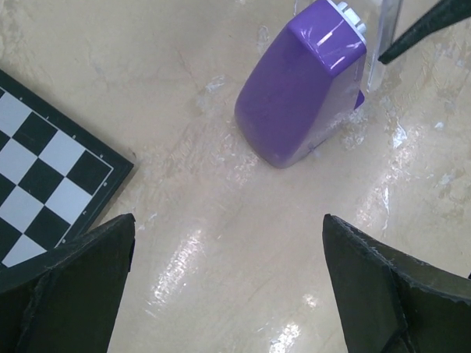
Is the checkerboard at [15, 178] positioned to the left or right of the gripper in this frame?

left

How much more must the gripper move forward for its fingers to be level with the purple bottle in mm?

approx. 92 millimeters

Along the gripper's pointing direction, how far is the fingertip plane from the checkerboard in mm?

approx. 141 millimeters

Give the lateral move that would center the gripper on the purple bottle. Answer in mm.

43 millimeters to the right

